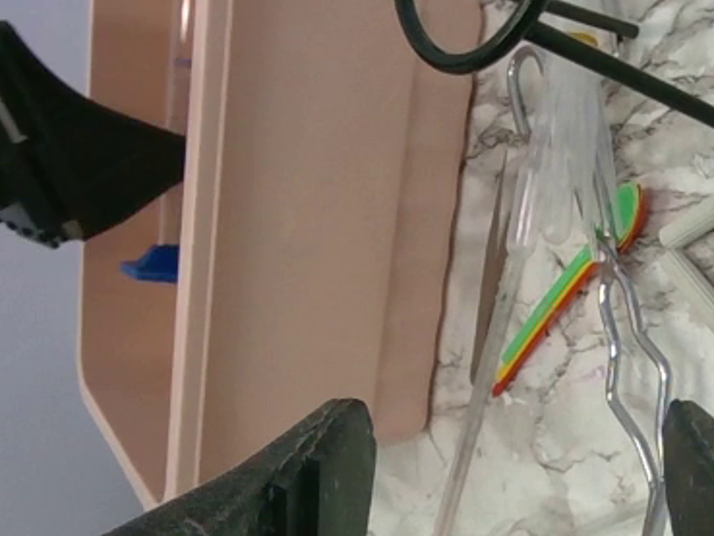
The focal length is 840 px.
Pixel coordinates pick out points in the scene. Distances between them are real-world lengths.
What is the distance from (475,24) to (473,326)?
0.501 feet

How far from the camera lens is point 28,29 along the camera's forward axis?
2.767ft

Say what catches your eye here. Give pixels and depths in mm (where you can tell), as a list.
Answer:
- ring stand (687, 101)
- tub (300, 171): 387 mm

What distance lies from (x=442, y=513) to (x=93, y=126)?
0.855 ft

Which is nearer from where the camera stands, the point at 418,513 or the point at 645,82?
the point at 645,82

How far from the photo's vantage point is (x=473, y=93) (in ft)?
1.431

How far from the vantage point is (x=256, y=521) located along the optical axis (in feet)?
0.316

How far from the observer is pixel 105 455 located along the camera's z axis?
0.850m

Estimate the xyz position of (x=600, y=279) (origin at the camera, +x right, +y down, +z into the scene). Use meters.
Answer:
(0.103, 0.005, 0.343)

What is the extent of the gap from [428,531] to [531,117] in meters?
0.239

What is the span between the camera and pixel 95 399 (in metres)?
0.535

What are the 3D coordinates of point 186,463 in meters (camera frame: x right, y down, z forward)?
(-0.071, 0.085, 0.385)

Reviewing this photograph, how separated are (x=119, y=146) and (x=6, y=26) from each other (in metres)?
0.069

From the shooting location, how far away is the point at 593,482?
35.2 cm

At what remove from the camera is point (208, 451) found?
1.281ft

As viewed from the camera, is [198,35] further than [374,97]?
No

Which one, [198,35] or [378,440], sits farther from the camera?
[378,440]

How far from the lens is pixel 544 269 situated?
0.384 meters
